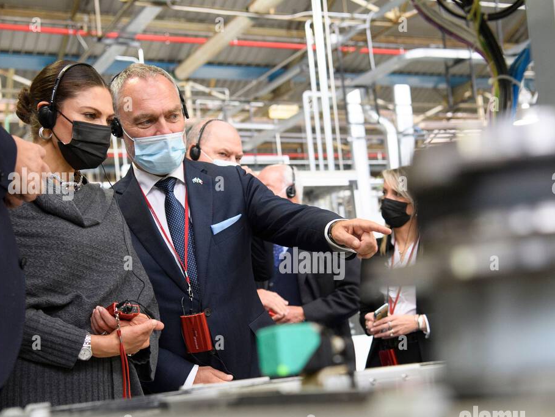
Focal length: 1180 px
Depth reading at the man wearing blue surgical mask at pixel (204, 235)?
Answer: 3.10 meters from the camera.
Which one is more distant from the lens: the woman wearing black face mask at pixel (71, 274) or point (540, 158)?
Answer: The woman wearing black face mask at pixel (71, 274).
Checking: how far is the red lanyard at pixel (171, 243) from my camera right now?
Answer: I'd estimate 3.13 meters.
